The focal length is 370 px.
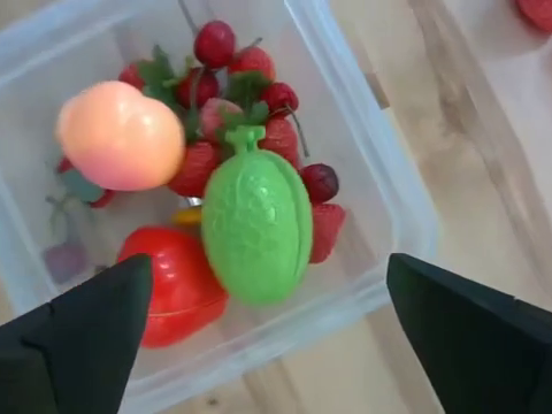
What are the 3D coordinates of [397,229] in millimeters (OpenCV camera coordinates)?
(70, 13, 224)

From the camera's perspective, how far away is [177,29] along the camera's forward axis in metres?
0.216

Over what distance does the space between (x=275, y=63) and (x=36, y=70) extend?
14.3cm

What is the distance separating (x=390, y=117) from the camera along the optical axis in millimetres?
223

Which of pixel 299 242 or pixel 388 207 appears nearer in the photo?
pixel 299 242

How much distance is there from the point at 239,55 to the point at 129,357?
16.5cm

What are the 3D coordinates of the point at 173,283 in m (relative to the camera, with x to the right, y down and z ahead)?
(-0.047, 0.035, 0.167)

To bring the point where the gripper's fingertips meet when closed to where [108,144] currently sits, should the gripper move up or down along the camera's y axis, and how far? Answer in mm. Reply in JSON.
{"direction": "up", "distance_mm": 45}

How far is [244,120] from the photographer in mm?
186

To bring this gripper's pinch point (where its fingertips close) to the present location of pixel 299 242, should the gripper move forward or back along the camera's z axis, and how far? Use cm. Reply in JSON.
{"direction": "forward", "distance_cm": 5.3}

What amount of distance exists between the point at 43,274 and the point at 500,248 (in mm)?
270

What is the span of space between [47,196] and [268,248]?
0.146 meters

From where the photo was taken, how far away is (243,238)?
0.158 meters

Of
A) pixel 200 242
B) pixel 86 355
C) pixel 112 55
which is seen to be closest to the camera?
pixel 86 355

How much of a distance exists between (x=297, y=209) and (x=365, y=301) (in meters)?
0.093

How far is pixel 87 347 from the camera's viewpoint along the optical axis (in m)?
0.066

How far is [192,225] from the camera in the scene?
195 millimetres

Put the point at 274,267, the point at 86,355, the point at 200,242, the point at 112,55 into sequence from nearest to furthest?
the point at 86,355, the point at 274,267, the point at 200,242, the point at 112,55

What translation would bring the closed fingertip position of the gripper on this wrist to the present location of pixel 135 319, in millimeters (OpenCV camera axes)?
(-36, 9, -21)

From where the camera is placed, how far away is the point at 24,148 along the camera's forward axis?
8.34 inches

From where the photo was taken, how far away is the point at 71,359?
60 mm

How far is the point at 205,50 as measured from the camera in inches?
7.56

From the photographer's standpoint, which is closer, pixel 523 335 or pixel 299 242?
pixel 523 335

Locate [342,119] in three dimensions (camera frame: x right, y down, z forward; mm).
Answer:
(38, -51, 222)

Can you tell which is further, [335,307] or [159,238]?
[335,307]

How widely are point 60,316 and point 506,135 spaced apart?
24.5 cm

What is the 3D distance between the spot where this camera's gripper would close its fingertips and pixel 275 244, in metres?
0.049
